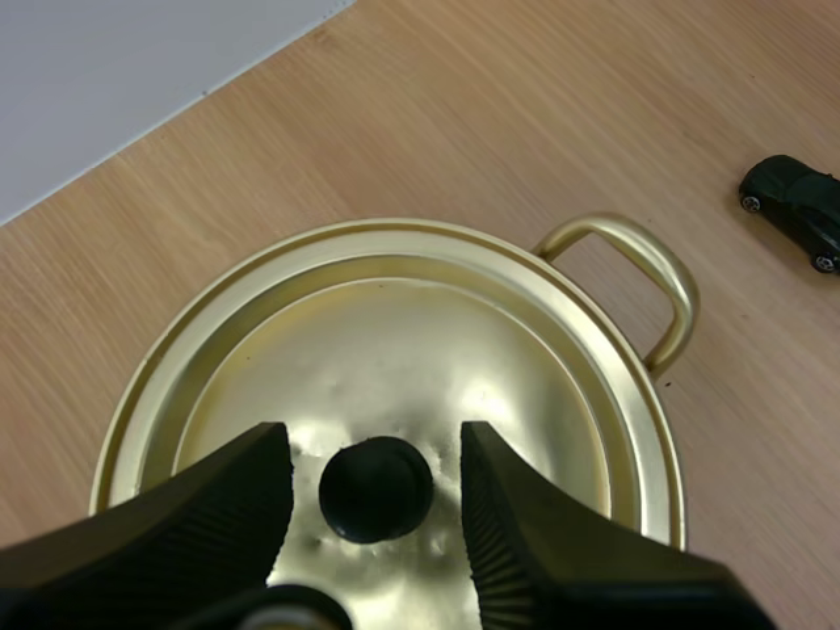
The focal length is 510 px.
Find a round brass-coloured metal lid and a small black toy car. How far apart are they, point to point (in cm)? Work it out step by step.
Round brass-coloured metal lid: pixel (360, 331), depth ≈ 16.9 cm
Small black toy car: pixel (782, 189), depth ≈ 23.3 cm
Gap in the image plane ≈ 19.6 cm
Depth gap = 23.3 − 16.9 = 6.4 cm
Distance = √(gap in the image plane² + depth gap²) = √(19.6² + 6.4²) = 20.6 cm
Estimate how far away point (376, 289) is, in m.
0.17
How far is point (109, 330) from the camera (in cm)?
24.5
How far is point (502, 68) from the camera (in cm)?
27.8
